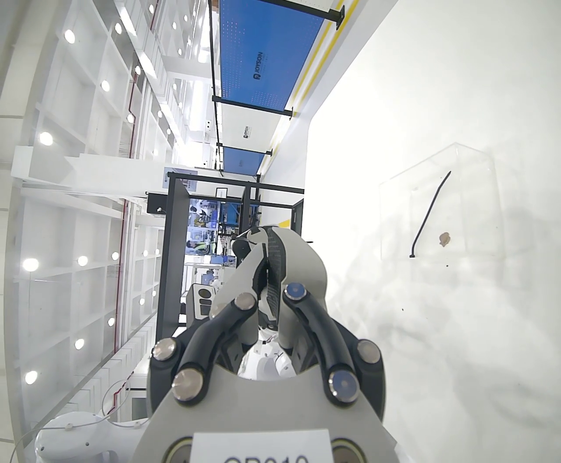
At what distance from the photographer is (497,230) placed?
160 millimetres

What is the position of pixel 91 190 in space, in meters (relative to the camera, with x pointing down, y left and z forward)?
(-0.796, 3.005, 3.323)

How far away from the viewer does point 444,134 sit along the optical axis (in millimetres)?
207

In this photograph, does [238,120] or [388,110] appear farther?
[238,120]

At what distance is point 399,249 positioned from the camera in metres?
0.263

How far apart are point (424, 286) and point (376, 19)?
6.029 feet

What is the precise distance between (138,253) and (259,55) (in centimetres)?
489.6

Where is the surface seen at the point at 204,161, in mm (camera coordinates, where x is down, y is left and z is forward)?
(-1856, 1707, 5045)

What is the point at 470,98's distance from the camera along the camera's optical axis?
0.179 meters

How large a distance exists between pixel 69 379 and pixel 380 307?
5.129 meters

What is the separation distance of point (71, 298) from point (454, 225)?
486.9cm

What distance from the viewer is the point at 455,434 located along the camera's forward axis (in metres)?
0.173

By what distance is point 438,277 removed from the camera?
209 mm

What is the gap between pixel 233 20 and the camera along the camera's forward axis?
64.09 inches

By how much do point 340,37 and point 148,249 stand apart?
548.0 cm

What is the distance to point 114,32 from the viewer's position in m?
3.212

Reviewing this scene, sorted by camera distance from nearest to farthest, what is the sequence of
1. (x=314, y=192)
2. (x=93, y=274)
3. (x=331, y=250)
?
(x=331, y=250)
(x=314, y=192)
(x=93, y=274)

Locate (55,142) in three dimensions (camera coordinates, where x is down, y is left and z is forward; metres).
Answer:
(-1.436, 3.204, 2.832)

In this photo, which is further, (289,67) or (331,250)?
(289,67)

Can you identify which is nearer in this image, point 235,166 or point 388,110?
point 388,110

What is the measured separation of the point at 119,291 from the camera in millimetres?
4478

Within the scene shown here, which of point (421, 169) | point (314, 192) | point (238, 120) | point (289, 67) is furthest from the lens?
point (238, 120)

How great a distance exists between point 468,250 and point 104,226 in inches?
208.00
